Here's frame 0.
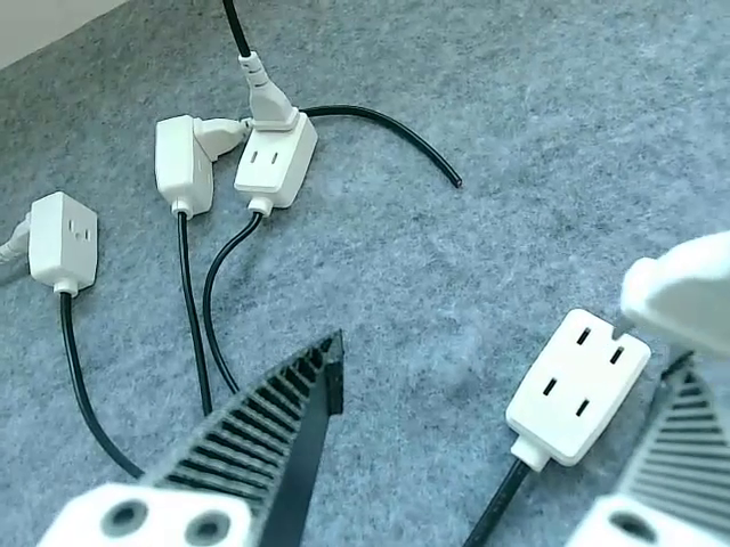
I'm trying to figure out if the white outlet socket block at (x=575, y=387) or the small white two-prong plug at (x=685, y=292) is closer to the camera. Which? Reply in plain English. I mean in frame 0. The small white two-prong plug.
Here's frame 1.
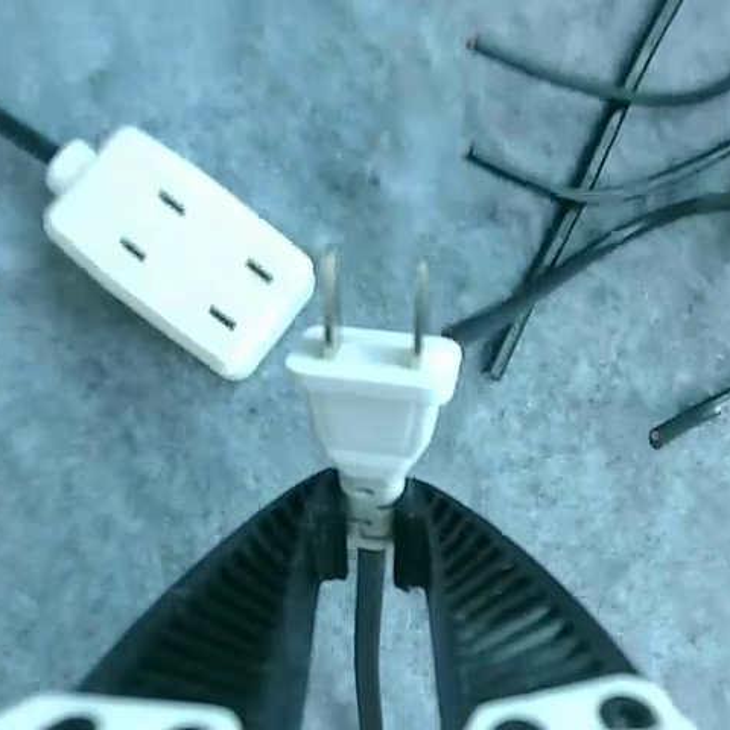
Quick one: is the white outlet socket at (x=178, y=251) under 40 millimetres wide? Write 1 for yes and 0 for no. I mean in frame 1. 1
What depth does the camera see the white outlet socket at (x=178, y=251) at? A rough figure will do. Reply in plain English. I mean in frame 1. 136 millimetres, roughly.
